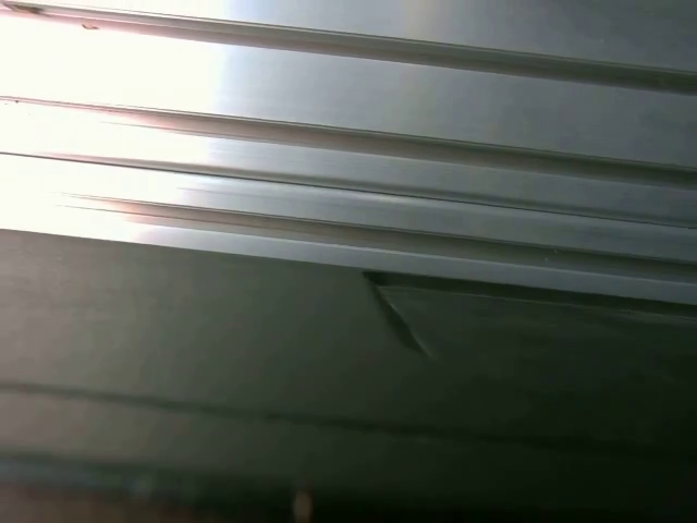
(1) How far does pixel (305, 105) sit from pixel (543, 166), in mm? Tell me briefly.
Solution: About 111 millimeters.
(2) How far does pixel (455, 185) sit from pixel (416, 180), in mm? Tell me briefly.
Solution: About 18 millimeters.
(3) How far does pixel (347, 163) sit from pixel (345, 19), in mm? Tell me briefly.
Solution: About 60 millimeters.
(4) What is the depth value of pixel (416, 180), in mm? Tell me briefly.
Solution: Its depth is about 199 millimeters.
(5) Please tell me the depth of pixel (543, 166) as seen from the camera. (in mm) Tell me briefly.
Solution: The camera is 196 millimeters from pixel (543, 166).
